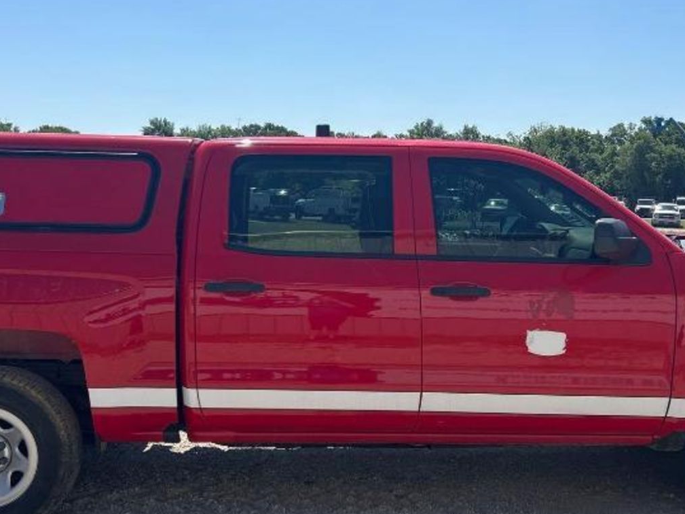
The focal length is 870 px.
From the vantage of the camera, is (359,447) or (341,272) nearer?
(341,272)

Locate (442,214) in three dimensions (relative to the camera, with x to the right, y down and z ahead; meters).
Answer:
(0.51, -0.22, 4.41)

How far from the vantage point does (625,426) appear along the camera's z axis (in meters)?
4.42

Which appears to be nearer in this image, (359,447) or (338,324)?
(338,324)

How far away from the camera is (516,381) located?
433 cm

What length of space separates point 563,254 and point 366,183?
1.06 meters

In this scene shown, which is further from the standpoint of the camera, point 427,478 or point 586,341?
point 427,478

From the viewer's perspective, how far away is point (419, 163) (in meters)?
4.49

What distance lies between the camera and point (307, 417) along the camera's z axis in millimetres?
4358

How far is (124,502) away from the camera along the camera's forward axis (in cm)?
472

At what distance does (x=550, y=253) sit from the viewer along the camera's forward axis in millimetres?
4390

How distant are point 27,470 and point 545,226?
2886mm

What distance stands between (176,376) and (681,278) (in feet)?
8.45

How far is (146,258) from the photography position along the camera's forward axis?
4.26 metres

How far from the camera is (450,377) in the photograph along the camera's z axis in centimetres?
431

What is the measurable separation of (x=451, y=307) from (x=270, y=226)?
99 centimetres

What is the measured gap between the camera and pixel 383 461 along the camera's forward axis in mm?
5446

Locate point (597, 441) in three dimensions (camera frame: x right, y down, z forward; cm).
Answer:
(132, 96, 449)

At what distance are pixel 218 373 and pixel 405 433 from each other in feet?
3.31

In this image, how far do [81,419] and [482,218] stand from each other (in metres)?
2.39

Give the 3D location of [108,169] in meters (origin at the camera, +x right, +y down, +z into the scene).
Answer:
(-1.19, -0.45, 4.42)
